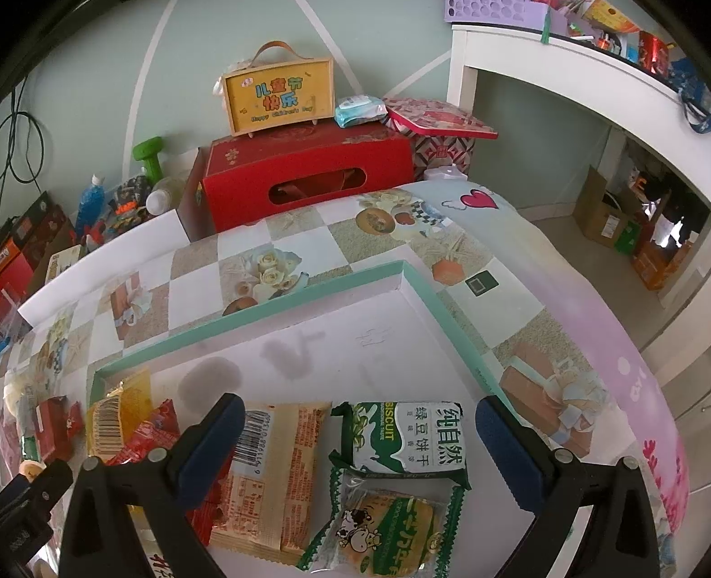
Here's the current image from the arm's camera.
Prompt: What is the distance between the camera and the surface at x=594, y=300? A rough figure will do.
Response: 216 millimeters

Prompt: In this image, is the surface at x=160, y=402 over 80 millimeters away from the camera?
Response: yes

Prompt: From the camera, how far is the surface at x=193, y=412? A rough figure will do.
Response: 164 millimeters

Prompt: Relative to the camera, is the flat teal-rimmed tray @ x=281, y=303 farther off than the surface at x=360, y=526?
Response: yes

